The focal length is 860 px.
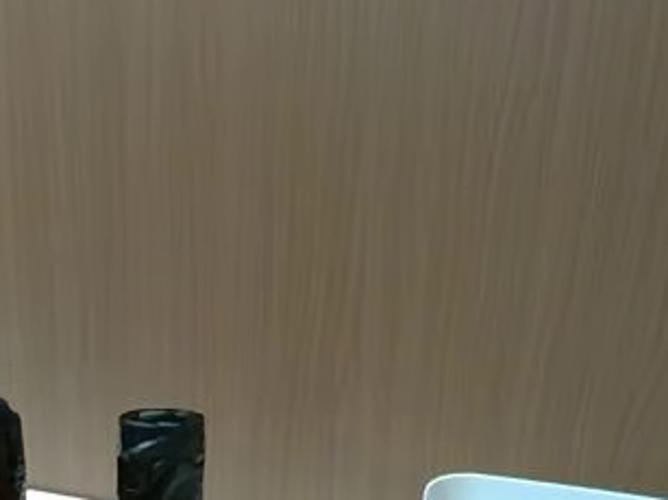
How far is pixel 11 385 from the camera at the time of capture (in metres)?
0.656

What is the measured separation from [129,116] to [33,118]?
0.075 meters

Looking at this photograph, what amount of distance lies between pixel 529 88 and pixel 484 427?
0.746 feet

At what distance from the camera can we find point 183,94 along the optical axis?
23.17 inches

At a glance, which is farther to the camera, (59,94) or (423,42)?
(59,94)

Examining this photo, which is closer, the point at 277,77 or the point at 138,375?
the point at 277,77

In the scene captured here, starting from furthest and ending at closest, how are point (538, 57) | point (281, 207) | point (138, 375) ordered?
1. point (138, 375)
2. point (281, 207)
3. point (538, 57)

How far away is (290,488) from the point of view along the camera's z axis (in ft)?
2.105

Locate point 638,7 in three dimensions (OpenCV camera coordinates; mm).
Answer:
(172, -138, 542)

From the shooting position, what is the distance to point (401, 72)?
56.7 cm

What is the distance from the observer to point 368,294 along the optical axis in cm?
60.1

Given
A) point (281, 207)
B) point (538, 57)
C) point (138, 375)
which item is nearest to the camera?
point (538, 57)

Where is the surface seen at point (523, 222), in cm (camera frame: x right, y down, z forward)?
(11.8, -1.6, 57.7)

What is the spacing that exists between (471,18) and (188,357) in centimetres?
29.9

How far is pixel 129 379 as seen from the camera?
25.19 inches

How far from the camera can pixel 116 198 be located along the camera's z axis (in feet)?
2.005

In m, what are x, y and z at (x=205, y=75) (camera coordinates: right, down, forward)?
(-0.087, -0.118, 0.584)

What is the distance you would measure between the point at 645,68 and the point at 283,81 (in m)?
0.215

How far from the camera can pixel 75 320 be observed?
63.6 cm

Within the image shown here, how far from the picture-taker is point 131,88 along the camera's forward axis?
0.593 metres

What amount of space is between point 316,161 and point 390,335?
0.130 meters

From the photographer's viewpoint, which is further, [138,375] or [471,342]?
[138,375]

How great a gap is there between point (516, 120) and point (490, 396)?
0.606 ft
